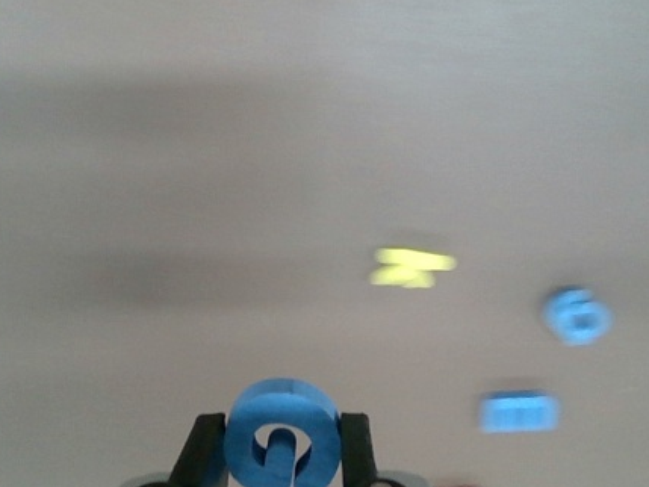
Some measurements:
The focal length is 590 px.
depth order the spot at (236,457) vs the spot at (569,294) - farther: The spot at (569,294).
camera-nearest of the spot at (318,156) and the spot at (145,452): The spot at (318,156).
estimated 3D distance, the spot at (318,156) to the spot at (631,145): 17cm.
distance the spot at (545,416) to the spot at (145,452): 24cm.
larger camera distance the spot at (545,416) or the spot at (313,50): The spot at (545,416).
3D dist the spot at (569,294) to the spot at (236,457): 24cm.
